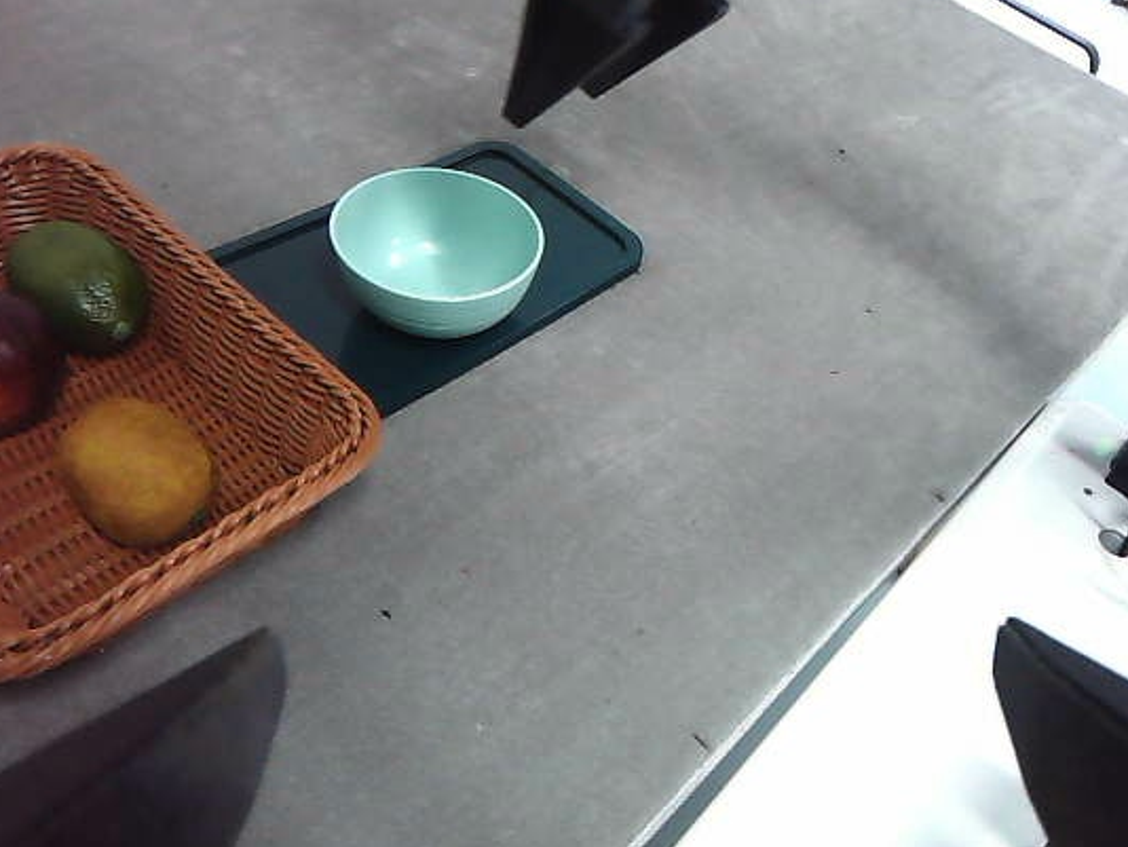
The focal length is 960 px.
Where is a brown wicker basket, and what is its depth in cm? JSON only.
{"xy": [271, 364], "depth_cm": 47.4}
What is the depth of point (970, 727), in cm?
46.9
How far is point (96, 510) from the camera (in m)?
0.42
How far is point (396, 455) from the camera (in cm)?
51.8
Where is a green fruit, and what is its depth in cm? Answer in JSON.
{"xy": [79, 286], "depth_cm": 47.7}
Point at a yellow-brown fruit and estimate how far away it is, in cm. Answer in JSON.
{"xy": [138, 469], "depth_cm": 42.0}
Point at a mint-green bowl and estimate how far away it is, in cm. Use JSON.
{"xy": [434, 248], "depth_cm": 60.8}
